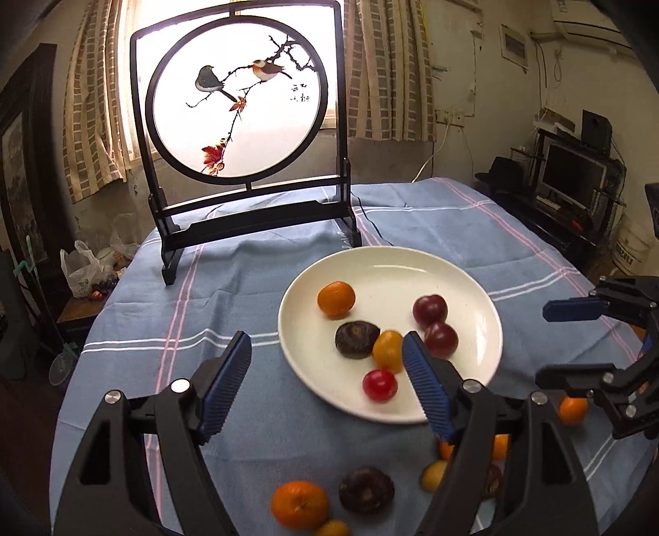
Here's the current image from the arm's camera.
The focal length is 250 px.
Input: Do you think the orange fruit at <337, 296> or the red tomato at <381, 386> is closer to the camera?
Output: red tomato
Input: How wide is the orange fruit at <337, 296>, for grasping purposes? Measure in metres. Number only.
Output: 0.042
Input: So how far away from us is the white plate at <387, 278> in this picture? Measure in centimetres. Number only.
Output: 34.6
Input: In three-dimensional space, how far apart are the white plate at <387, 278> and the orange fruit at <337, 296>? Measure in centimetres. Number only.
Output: 10.1
